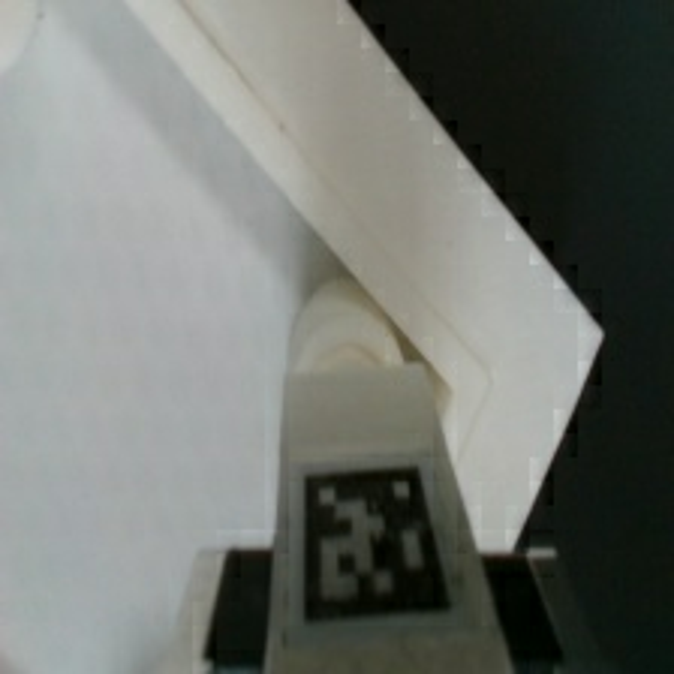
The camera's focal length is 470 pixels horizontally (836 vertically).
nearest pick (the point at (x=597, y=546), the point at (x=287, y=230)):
The point at (x=287, y=230)
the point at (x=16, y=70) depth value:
12.6 centimetres
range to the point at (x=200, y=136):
13.0 centimetres
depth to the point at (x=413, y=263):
11.2 centimetres
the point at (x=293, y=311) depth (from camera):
13.9 centimetres
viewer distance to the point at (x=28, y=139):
12.9 centimetres
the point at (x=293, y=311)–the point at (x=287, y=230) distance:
1.4 centimetres
